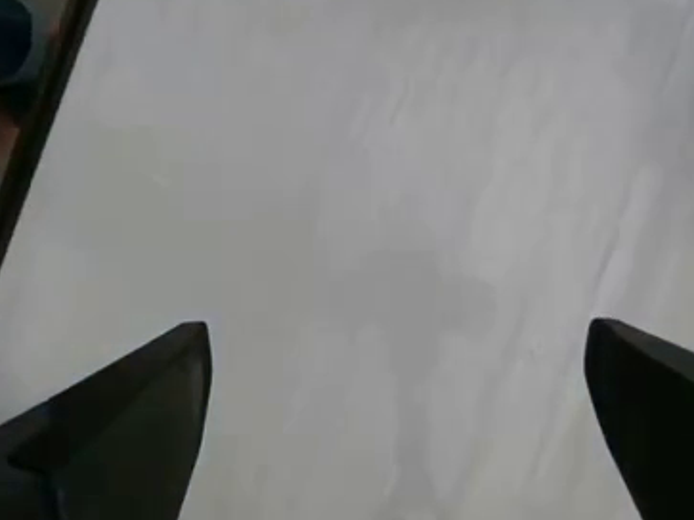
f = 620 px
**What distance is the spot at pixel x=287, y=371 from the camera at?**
36 cm

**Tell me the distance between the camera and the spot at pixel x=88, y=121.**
38 cm

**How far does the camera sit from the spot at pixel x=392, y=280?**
36 cm

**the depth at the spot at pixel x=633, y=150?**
35 cm

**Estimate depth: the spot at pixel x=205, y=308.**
37 cm

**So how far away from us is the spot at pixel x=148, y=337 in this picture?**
37 cm

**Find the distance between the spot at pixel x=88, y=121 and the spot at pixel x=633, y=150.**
32 cm

